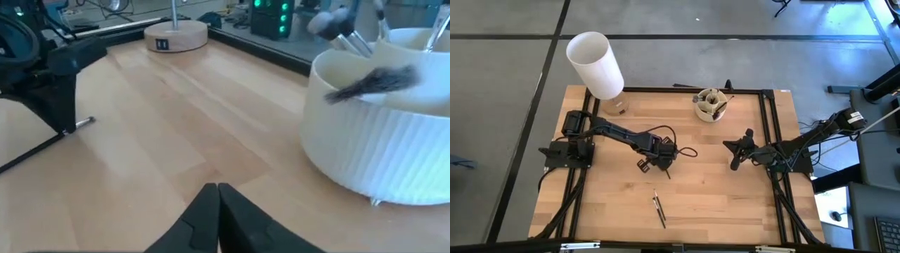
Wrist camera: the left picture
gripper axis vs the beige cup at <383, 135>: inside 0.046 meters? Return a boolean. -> False
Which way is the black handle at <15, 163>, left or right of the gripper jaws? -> Left.
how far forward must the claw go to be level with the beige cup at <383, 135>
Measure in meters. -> 0.06 meters.
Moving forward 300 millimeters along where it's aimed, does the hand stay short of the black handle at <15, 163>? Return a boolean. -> False
